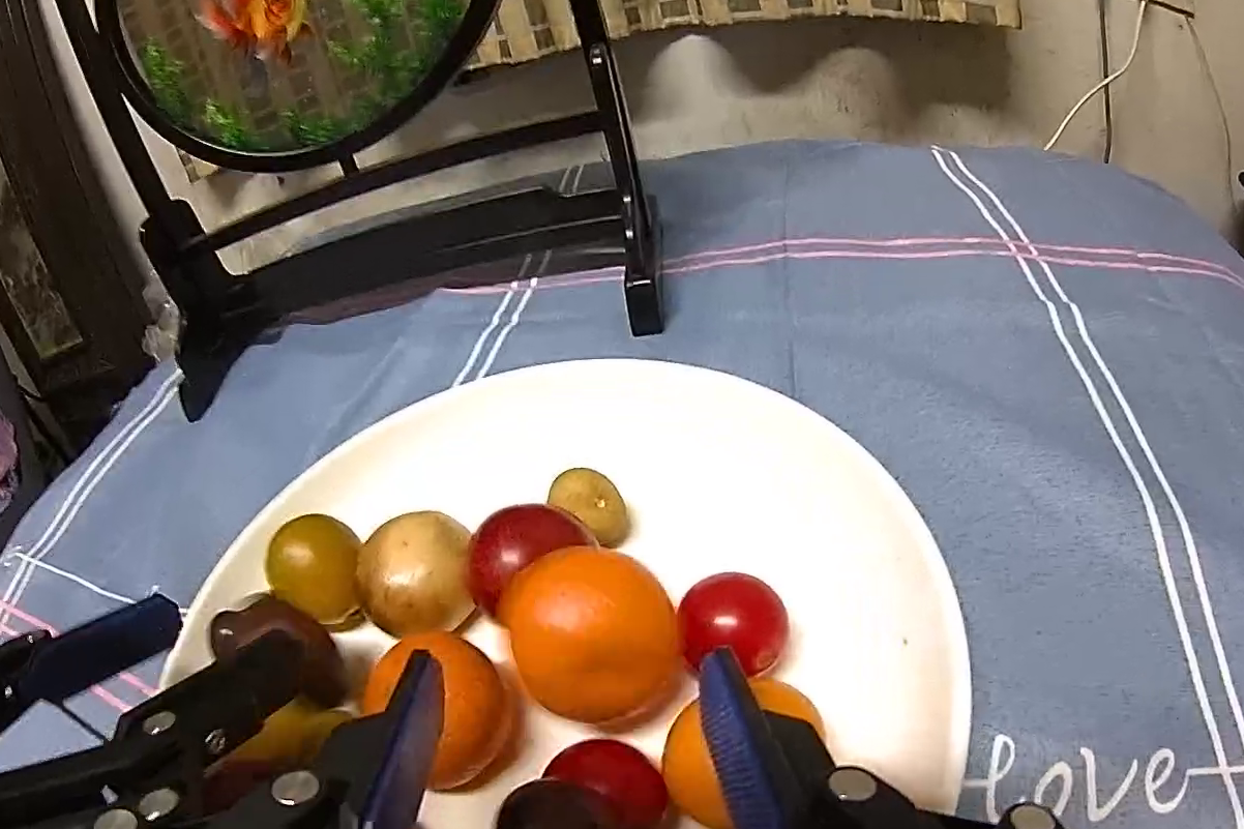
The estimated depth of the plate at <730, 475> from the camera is 215 mm.
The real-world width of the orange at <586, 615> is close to 42 mm.
